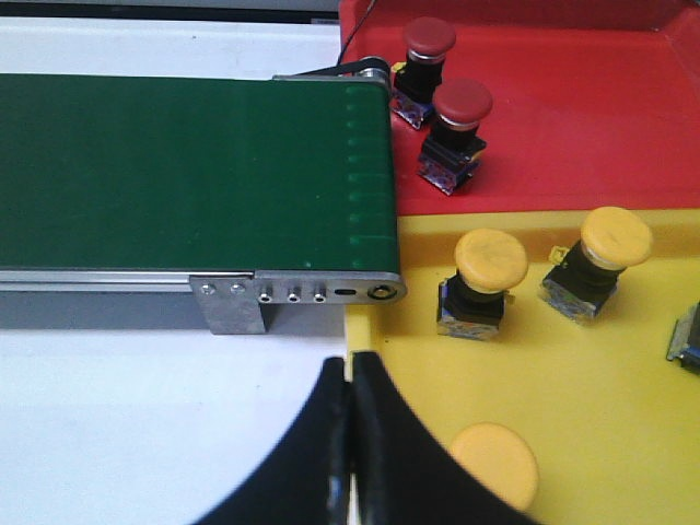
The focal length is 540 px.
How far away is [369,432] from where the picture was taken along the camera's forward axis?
0.083 meters

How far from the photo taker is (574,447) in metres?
0.302

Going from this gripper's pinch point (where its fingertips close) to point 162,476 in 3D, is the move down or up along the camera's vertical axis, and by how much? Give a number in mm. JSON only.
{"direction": "down", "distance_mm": 90}

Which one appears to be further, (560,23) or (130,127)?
(560,23)

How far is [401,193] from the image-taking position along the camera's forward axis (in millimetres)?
401

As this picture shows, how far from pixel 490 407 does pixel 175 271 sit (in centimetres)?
19.3

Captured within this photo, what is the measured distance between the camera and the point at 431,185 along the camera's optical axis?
405 millimetres

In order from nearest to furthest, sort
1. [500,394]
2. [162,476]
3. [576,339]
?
1. [162,476]
2. [500,394]
3. [576,339]

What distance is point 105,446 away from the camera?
0.299 m

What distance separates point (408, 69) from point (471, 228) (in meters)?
0.138

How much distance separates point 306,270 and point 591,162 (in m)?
0.268

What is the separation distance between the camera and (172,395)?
1.038 ft

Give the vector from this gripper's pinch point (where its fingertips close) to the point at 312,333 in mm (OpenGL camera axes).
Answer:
(-25, -21, -223)

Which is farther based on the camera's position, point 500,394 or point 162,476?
point 500,394

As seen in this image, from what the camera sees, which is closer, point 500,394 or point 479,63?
point 500,394

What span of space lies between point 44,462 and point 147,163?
17.4 cm

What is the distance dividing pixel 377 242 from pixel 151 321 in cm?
15.7

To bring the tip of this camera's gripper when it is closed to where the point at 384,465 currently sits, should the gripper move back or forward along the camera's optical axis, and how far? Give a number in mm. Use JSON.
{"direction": "back", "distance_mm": 44}

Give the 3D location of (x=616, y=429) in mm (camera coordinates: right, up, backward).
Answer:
(153, -102, -308)

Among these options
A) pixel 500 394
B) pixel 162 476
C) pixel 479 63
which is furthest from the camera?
pixel 479 63

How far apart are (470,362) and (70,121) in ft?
0.937

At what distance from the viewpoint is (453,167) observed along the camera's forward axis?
377mm

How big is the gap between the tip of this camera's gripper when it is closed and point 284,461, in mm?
43

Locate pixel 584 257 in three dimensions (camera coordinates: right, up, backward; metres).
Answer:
(0.134, -0.004, -0.305)

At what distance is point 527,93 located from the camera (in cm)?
46.6

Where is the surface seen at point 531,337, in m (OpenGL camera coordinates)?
(0.115, -0.055, -0.338)

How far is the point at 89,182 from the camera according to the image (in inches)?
12.15
